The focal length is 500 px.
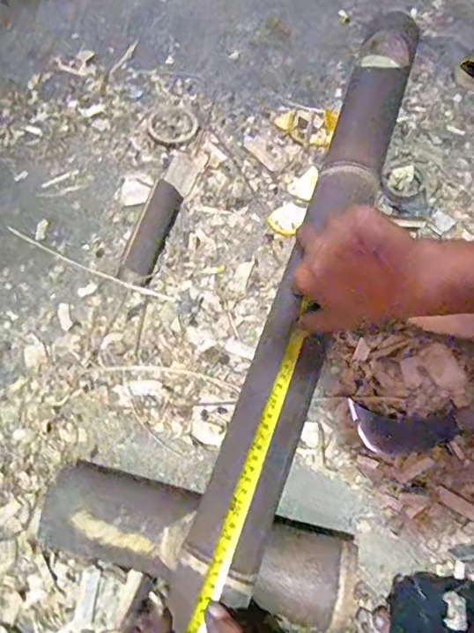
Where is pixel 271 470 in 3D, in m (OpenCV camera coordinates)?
(0.035, 0.156, 0.504)

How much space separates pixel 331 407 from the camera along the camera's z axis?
0.570 metres

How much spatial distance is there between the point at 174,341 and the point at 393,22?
0.500 metres

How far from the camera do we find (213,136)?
73.4 cm

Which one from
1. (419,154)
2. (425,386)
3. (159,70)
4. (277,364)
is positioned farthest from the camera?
(159,70)

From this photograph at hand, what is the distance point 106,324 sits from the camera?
62.2 cm

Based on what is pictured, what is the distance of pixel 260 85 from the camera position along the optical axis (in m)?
0.773

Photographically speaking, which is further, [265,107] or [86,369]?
[265,107]

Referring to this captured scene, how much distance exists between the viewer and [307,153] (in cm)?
70.8

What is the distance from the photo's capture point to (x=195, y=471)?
0.548 m

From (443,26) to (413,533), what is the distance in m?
0.781

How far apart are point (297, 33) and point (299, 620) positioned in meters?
0.840

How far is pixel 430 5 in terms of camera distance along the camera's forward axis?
825 millimetres

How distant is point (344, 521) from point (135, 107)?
64.4 cm

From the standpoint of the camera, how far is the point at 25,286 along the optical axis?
2.109 feet

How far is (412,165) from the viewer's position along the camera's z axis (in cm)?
68.5

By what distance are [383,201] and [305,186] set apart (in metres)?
0.111

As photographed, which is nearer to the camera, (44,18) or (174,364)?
(174,364)

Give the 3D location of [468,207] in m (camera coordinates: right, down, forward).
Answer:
(0.312, -0.147, 0.669)

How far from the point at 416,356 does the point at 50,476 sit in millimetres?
440

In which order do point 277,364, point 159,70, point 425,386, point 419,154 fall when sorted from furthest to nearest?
1. point 159,70
2. point 419,154
3. point 425,386
4. point 277,364

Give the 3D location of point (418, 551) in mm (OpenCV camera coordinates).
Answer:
(189, 244, 516)

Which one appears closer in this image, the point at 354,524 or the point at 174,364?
the point at 354,524
